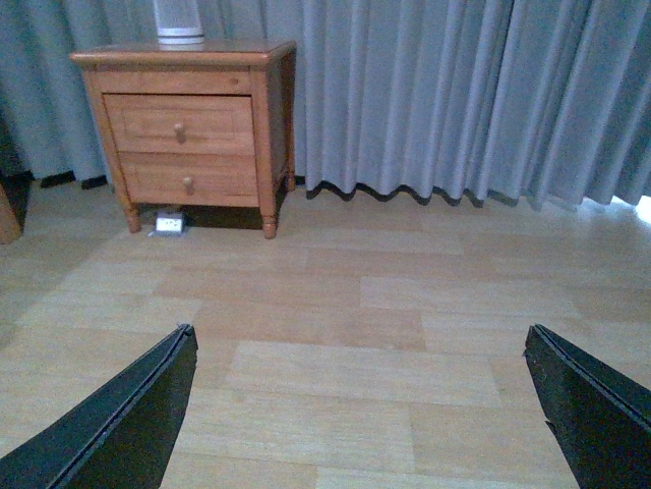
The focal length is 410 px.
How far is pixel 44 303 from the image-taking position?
93.6 centimetres

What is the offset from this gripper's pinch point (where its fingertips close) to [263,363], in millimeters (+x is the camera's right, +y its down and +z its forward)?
(-130, 203, 702)

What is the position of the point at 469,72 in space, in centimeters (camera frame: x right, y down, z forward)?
(36.6, -45.0, 102.7)

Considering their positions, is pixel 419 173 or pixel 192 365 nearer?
pixel 192 365

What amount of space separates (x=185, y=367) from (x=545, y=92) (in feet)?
3.82

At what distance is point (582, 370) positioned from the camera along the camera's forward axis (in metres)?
0.08

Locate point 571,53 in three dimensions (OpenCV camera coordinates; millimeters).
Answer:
(598, -477, 977)

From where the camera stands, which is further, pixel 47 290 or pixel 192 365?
pixel 47 290

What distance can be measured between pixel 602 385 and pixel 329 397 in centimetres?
70.0

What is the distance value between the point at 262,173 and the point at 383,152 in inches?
14.55

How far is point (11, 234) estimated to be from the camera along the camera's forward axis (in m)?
1.15

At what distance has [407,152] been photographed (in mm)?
1169

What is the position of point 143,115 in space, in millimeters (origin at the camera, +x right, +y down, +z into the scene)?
(-432, -317, 956)

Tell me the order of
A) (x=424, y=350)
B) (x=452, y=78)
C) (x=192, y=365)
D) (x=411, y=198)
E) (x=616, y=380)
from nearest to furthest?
(x=616, y=380)
(x=192, y=365)
(x=424, y=350)
(x=452, y=78)
(x=411, y=198)

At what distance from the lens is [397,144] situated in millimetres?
1143

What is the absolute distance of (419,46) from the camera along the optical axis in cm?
101.8

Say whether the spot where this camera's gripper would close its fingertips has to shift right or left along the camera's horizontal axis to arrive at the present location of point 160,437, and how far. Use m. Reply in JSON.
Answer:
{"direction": "left", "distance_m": 0.042}

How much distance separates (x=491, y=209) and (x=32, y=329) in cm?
131.6

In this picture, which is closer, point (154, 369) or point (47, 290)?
point (154, 369)

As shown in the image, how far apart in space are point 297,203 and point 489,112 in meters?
0.64

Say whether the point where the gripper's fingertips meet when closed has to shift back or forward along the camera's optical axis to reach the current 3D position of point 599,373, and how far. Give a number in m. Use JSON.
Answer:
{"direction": "back", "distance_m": 0.021}

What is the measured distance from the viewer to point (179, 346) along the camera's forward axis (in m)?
0.09

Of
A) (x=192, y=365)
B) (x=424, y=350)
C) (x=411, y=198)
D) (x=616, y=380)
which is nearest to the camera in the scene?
(x=616, y=380)

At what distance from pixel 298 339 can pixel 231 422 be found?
22.9 cm

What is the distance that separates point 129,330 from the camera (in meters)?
0.87

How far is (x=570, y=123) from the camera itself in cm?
104.8

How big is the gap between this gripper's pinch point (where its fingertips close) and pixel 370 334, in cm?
79.8
